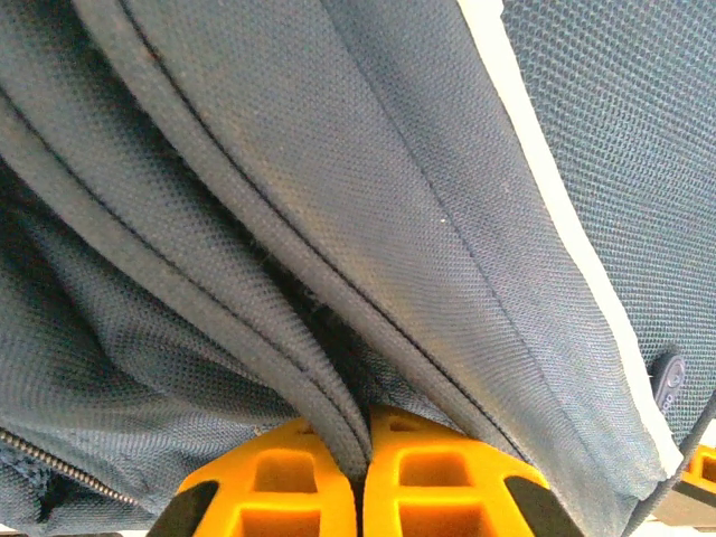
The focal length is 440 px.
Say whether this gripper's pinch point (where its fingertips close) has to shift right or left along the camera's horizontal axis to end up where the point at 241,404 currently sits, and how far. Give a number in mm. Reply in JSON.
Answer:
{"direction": "left", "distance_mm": 24}

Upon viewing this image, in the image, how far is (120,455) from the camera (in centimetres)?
10.0

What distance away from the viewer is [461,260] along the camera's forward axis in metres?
0.079

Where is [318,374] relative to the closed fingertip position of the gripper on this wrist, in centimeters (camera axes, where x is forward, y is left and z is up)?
(-2.6, 0.6, 1.7)

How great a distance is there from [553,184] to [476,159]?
0.020 metres

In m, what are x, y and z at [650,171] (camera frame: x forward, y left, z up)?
(0.098, -0.067, 0.021)

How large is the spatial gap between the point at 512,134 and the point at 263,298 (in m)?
0.052

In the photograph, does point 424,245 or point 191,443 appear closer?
point 424,245

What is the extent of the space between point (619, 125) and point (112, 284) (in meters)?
0.103

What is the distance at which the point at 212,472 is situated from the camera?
0.214 feet

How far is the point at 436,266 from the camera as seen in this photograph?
0.249ft

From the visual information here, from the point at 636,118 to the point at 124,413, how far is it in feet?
0.405

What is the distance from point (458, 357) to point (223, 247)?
46 mm

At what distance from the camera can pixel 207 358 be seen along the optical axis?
0.280 feet

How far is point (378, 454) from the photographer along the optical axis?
2.73 inches

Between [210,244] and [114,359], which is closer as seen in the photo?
[210,244]

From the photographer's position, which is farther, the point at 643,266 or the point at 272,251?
the point at 643,266

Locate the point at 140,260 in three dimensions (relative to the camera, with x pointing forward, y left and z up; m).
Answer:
(0.062, 0.030, 0.001)

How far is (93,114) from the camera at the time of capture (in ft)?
0.181

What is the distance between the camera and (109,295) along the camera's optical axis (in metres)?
0.077

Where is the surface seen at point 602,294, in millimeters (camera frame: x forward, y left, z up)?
(101, -58, -7)

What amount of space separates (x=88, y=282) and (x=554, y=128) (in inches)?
3.57

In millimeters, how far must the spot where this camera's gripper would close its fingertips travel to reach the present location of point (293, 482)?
24

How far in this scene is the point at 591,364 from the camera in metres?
0.103
